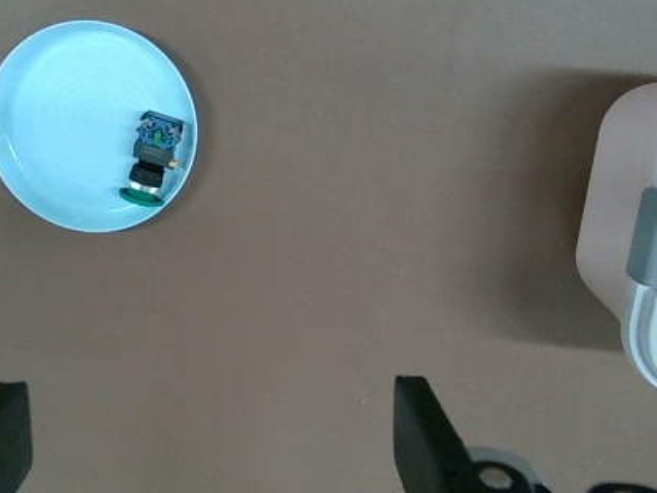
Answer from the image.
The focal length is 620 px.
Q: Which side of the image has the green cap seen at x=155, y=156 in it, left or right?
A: Left.
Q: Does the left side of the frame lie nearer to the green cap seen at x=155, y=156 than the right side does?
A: Yes.
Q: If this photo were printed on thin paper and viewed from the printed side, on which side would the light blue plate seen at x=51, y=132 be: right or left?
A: Left.
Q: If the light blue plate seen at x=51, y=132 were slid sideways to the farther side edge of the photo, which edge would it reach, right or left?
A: Right.
